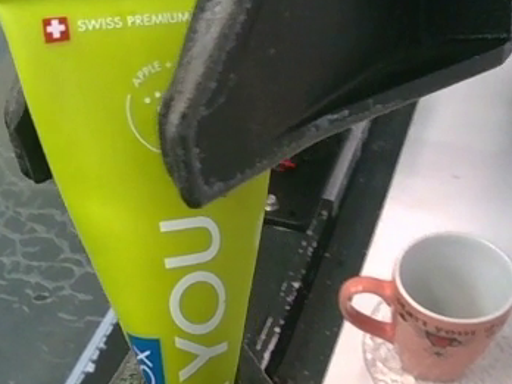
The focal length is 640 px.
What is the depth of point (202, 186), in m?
0.085
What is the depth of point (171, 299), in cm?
9.7
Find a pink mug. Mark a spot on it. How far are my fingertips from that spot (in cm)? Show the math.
Where the fingertips would meet: pixel (195, 353), depth ≈ 14.9 cm
Pink mug: pixel (450, 292), depth ≈ 39.7 cm
Ahead = object depth - fingertip depth = 39.7 - 14.9 = 24.8 cm
Right of the fingertips ≈ 15.7 cm
Down from the fingertips ≈ -1.0 cm
Distance = √(ahead² + right² + down²) = √(24.8² + 15.7² + (-1.0)²) = 29.4 cm
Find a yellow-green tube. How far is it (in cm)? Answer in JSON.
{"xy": [94, 2], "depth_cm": 8.4}
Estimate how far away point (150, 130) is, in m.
0.087
